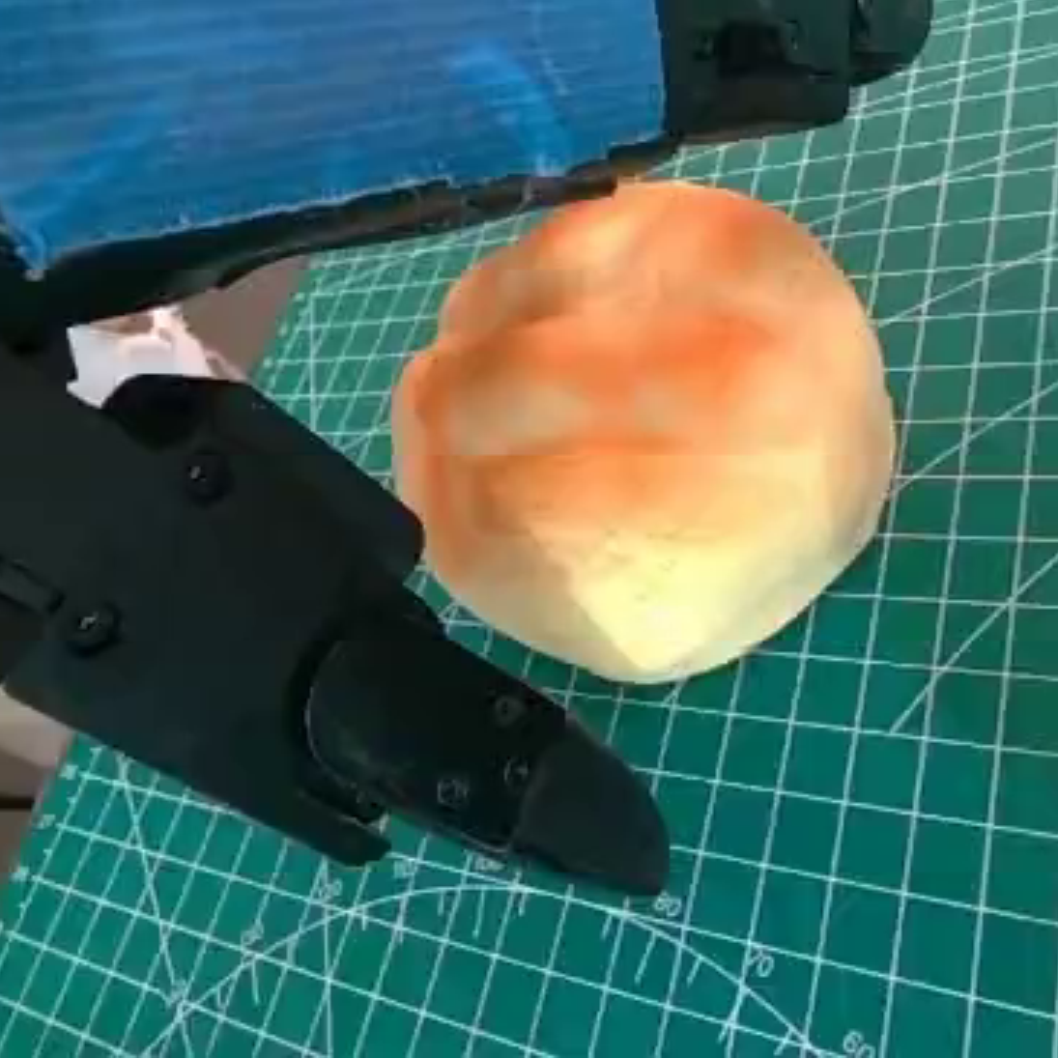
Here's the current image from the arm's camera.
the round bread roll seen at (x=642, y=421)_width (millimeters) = 71
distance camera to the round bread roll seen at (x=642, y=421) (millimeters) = 146
